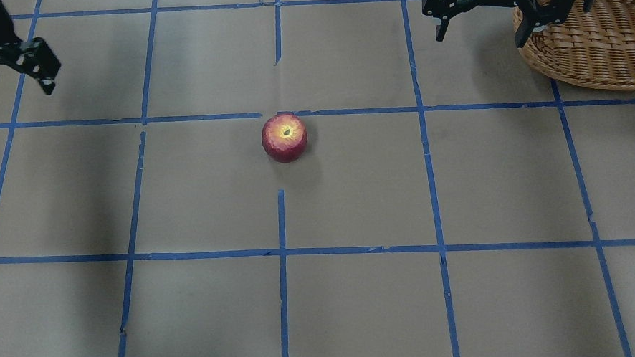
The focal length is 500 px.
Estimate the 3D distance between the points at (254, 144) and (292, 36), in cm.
22.8
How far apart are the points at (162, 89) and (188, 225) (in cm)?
26.0
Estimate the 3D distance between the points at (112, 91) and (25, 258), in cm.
31.8
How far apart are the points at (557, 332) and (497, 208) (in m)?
0.188
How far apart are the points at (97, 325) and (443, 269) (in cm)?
53.2
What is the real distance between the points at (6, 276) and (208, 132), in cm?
39.2
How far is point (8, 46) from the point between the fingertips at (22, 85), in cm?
10.9
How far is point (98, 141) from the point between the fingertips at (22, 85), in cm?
18.0
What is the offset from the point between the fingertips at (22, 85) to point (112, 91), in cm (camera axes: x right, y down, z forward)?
7.5, -0.3, 18.7
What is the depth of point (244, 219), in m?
0.806
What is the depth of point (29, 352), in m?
0.744
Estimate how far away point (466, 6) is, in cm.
54.2
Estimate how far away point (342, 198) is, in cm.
81.4
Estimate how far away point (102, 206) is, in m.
0.833
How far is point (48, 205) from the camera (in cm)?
83.7
